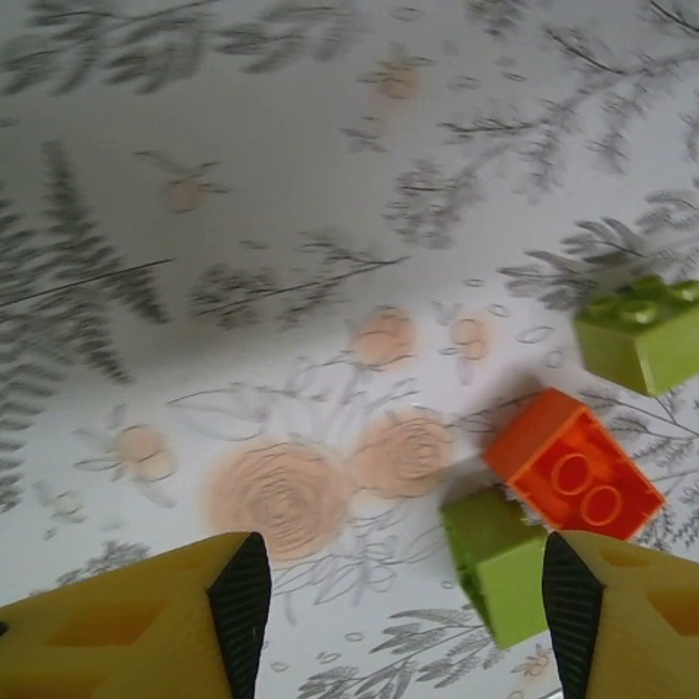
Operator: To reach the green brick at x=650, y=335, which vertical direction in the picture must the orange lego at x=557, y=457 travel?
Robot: up
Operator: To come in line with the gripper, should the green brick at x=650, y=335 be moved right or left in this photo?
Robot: left
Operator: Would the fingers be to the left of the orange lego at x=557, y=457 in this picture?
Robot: Yes.
